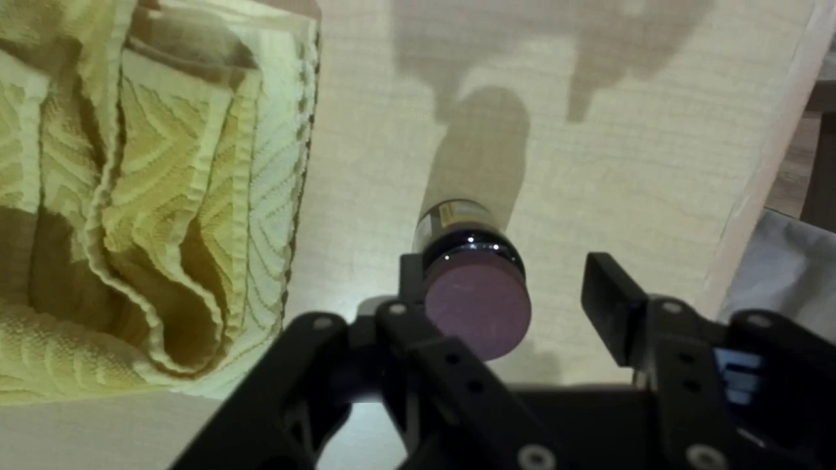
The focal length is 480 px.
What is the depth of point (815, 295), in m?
0.313
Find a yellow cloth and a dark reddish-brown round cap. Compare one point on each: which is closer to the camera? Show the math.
Yellow cloth: pixel (155, 115), depth ≈ 19.3 cm
Dark reddish-brown round cap: pixel (477, 292), depth ≈ 16.6 cm
Comparison: 16.6 < 19.3
Answer: dark reddish-brown round cap
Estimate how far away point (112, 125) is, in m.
0.205
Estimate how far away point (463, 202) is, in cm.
24.3
